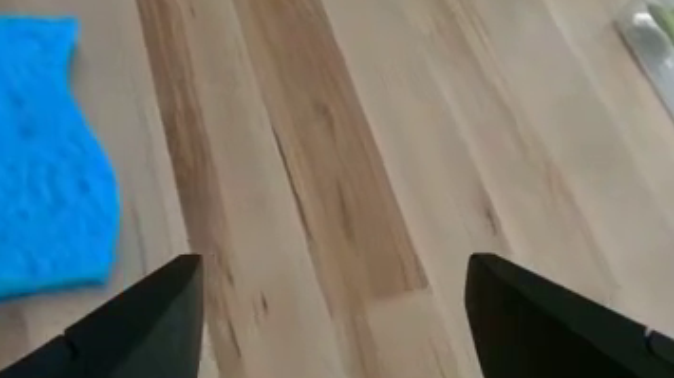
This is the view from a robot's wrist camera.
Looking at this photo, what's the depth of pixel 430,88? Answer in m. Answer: ~0.294 metres
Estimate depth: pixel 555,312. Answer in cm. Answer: ~8.3 centimetres
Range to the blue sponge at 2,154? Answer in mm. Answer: ~198 millimetres
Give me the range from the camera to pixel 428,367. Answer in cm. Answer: ~23.2 centimetres
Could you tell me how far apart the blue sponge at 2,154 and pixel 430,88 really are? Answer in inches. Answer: ~7.4 inches
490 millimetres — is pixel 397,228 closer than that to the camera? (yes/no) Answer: yes
